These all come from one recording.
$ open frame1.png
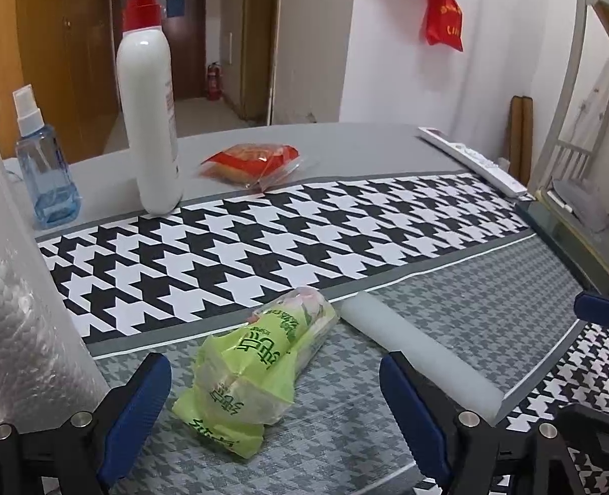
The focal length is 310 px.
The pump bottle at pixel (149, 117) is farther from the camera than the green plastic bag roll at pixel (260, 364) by 8cm.
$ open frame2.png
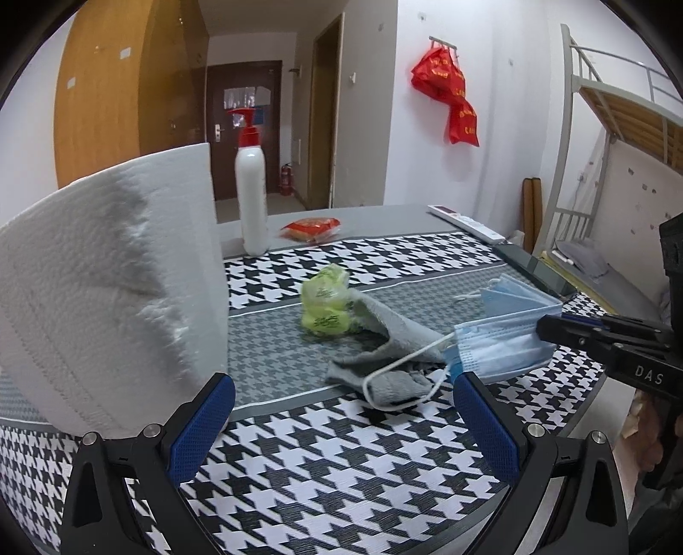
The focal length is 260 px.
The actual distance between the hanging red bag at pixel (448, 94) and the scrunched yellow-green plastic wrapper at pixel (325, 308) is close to 147cm.
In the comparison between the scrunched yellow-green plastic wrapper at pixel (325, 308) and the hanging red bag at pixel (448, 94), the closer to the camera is the scrunched yellow-green plastic wrapper.
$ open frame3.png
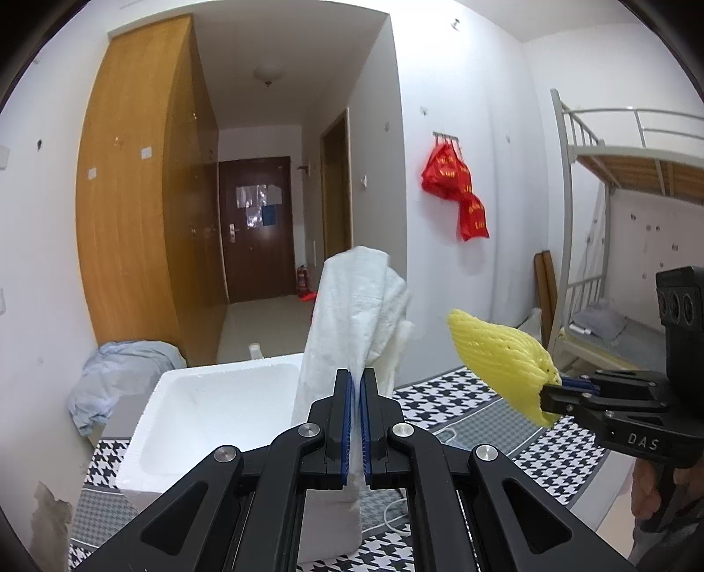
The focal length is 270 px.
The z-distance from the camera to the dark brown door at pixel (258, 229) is 355cm.
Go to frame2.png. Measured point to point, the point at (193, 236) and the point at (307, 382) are 13cm apart.
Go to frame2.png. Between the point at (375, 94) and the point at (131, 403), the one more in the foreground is the point at (131, 403).
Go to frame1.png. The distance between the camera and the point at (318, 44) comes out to 124cm.
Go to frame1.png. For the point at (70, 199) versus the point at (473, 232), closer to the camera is the point at (70, 199).
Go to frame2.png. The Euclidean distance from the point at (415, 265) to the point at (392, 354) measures 19cm.
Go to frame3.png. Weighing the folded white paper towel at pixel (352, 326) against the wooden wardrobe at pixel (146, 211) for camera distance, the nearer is the folded white paper towel.
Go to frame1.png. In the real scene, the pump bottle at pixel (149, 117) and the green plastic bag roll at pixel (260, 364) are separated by 18cm, point to point.
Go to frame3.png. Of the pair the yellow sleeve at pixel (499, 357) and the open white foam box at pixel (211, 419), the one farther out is the open white foam box.
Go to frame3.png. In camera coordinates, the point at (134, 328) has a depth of 111cm.
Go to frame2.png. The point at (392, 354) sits 19cm from the camera.
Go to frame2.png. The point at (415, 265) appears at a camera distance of 34cm.
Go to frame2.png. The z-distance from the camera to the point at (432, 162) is 133cm.
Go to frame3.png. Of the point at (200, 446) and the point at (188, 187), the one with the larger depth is the point at (188, 187).
